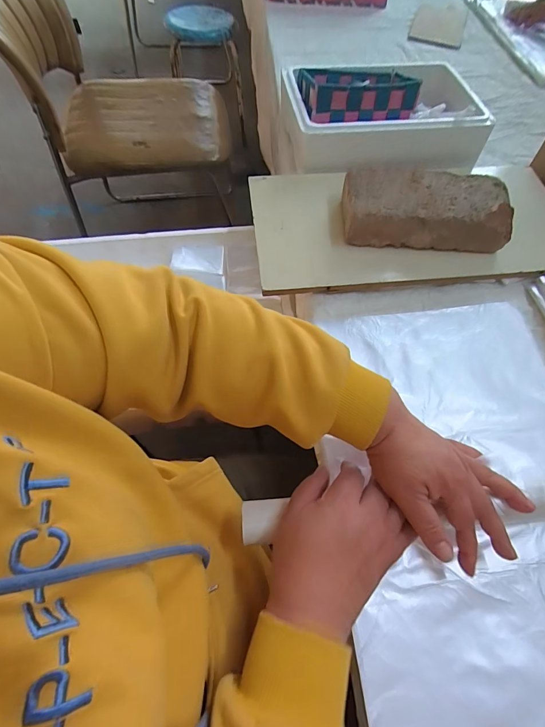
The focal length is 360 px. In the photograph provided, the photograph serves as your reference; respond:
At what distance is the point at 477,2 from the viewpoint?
89.7 centimetres

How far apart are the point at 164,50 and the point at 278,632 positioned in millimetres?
2506

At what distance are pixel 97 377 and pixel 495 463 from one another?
14.50 inches

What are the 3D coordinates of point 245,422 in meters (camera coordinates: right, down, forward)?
(-0.021, 0.051, 0.305)

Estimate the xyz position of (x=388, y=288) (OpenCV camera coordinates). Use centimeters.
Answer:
(16.4, -10.3, 48.3)

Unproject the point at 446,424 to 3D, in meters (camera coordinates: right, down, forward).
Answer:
(0.202, 0.072, 0.393)

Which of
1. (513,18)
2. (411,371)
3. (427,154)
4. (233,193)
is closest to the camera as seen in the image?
(411,371)

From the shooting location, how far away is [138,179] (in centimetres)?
141.9

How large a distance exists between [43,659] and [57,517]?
0.058 m

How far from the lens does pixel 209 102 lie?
107.1 centimetres

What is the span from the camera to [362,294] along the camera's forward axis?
1.600 feet

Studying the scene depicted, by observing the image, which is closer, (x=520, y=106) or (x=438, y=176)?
(x=438, y=176)

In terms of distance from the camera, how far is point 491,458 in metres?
0.347

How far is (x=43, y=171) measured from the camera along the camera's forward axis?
1583 mm

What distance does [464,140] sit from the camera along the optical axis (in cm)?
55.4

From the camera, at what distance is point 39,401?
202 millimetres

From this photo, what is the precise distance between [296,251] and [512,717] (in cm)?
54.0

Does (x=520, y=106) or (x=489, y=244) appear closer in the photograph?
(x=489, y=244)

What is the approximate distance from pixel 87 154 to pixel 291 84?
60.0cm

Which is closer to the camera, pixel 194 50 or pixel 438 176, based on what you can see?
pixel 438 176

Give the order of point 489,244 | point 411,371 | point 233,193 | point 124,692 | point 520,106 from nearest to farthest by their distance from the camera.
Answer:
point 124,692 < point 411,371 < point 489,244 < point 520,106 < point 233,193

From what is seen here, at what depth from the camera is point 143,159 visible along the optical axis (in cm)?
95.1

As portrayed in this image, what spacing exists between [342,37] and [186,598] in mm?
1180
